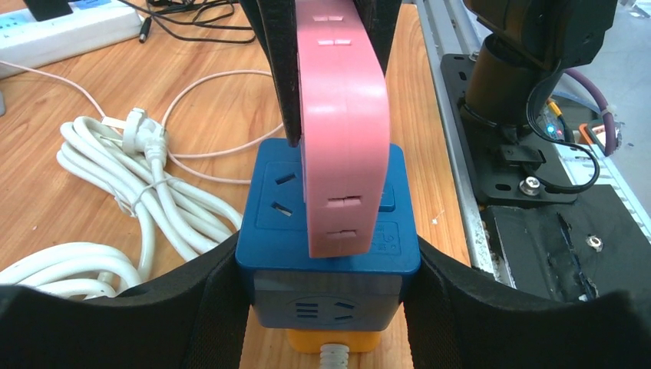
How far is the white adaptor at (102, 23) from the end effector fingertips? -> Close to 15 inches.
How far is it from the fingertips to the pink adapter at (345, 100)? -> Distance is 4 inches.
